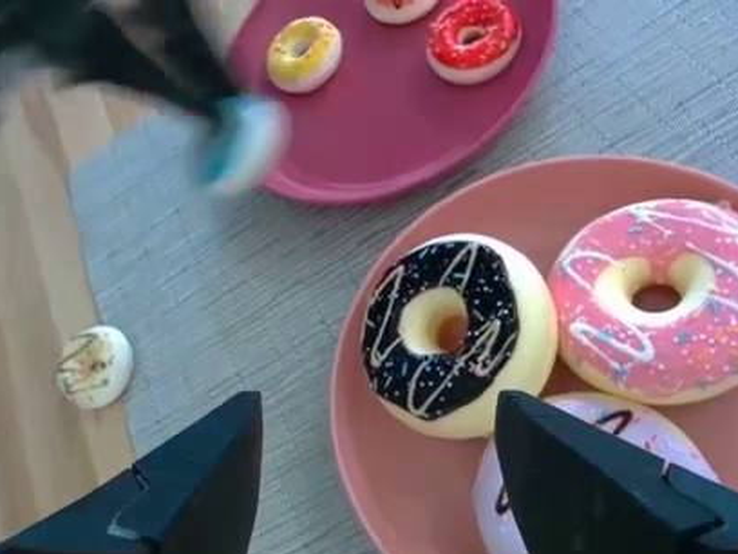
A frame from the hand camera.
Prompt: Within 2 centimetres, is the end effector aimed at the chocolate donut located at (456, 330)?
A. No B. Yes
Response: A.

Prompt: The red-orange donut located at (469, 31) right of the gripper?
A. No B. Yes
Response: B.

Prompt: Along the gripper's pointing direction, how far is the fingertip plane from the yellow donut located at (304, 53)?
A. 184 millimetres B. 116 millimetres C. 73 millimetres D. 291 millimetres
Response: D.

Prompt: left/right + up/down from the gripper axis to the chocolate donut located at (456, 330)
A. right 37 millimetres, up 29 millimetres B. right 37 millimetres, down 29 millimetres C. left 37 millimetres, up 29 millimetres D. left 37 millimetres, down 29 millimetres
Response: B.

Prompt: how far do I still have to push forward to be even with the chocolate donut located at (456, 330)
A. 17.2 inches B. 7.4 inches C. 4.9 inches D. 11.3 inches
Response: C.

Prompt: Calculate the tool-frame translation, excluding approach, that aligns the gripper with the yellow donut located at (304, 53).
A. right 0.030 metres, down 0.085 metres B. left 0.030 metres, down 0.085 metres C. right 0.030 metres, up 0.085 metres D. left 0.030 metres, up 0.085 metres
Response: D.

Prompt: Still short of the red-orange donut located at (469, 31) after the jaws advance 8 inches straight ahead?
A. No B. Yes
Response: B.

